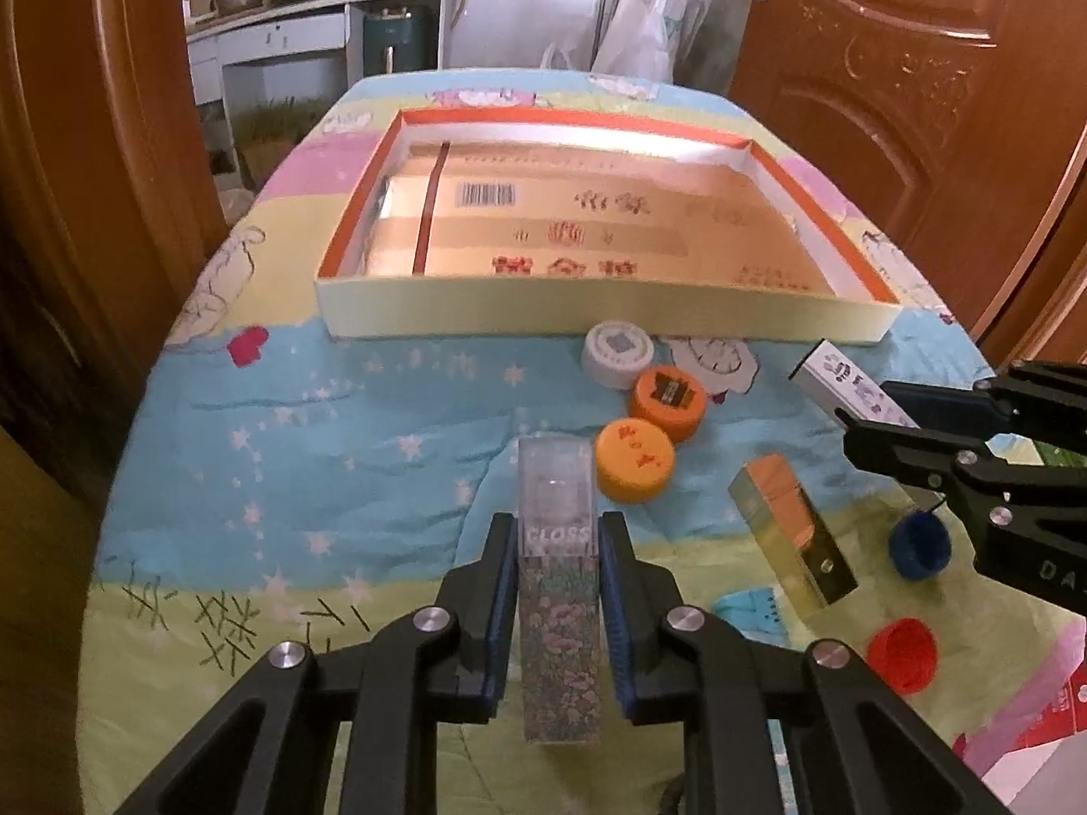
If the red cap near <900, 655> were pushed toward the right edge of the photo, would it get horizontally farther from the white cap near <619, 349>?
yes
If y coordinates were measured upward from the bottom edge of the photo, which of the white cap near <619, 349> or the blue cap near <918, 539> would have the larger y?
the white cap
Would a block dropped immediately to the image-right of the white cap near <619, 349> crowd the space between the white cap near <619, 349> and the blue cap near <918, 539>?
yes
